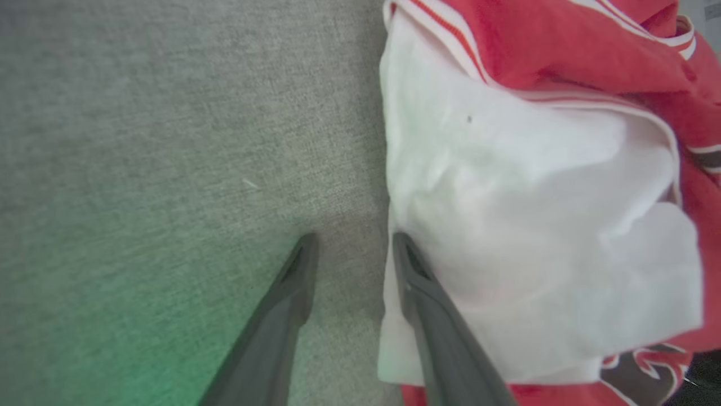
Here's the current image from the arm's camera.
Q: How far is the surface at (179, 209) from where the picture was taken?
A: About 0.084 metres.
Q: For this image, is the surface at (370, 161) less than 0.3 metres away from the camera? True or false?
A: True.
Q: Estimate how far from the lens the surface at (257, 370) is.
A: About 0.059 metres.
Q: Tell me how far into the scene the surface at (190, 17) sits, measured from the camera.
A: About 0.083 metres.
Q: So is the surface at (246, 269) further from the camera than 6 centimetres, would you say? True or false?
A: True.
